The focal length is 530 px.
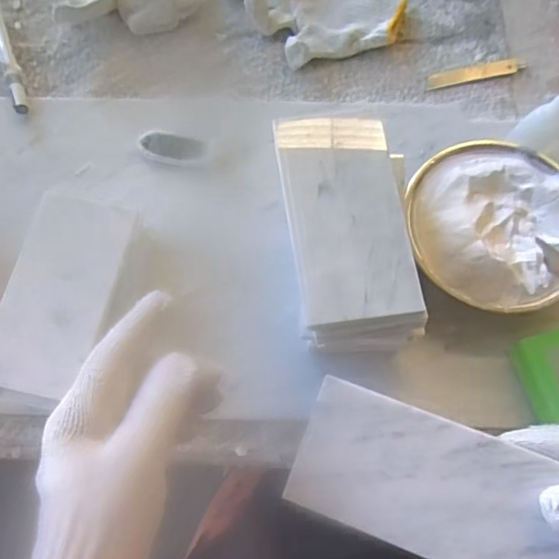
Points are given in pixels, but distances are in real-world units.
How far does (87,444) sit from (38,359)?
142 mm

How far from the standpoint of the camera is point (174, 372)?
0.905ft

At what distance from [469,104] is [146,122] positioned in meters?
0.312

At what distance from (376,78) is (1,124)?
1.200 feet

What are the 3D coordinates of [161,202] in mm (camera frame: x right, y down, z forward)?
(-107, -69, 481)

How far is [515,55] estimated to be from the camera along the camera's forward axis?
1.796 feet

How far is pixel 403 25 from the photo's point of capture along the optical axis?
0.551 meters

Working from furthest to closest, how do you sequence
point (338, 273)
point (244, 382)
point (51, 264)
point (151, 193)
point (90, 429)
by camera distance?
point (151, 193)
point (244, 382)
point (51, 264)
point (338, 273)
point (90, 429)

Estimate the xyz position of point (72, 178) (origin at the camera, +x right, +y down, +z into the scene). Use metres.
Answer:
(-0.191, -0.093, 0.489)

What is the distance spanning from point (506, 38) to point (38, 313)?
520 mm

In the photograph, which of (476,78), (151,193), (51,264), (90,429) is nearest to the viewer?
(90,429)

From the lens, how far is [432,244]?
1.391ft

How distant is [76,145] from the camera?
50.2cm

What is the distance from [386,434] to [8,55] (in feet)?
1.659

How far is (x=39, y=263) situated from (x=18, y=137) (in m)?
0.182

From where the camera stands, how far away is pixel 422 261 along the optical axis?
427 mm

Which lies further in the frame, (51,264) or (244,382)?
(244,382)

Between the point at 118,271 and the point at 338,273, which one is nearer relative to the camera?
the point at 338,273

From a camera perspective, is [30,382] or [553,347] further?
[553,347]

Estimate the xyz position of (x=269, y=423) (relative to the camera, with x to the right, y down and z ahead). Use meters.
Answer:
(-0.008, 0.118, 0.423)

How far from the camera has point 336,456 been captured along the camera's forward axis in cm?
30.2

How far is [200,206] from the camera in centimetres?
48.2

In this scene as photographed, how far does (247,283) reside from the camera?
46.3 centimetres
